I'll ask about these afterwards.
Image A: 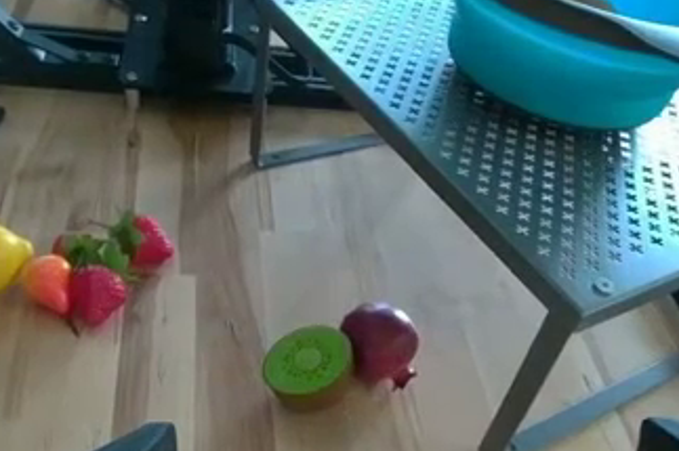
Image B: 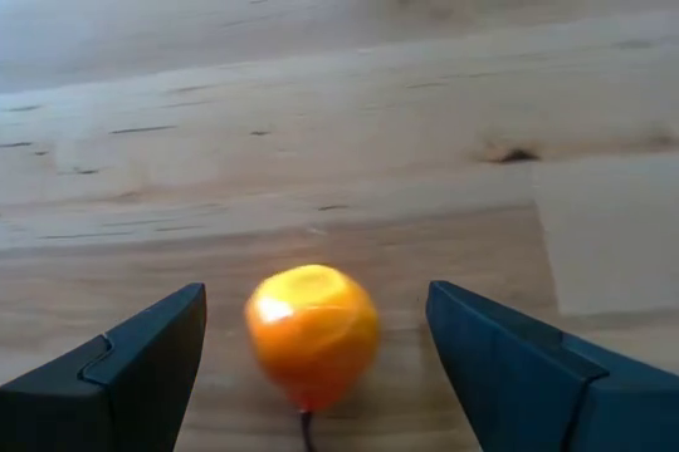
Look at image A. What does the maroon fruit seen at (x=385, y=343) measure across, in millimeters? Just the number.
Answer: 40
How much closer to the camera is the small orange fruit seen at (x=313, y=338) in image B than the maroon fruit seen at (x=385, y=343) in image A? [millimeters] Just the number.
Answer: 303
